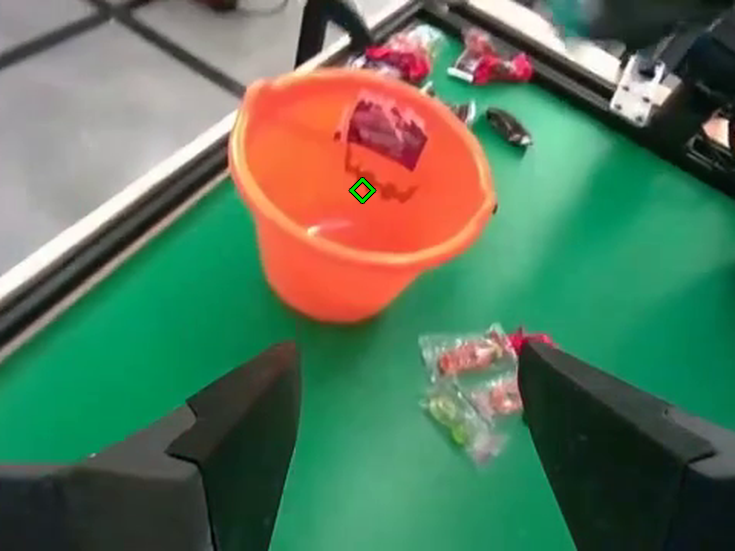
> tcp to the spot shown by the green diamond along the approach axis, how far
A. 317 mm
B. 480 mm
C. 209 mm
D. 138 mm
A.
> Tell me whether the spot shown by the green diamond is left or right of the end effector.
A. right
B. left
B.
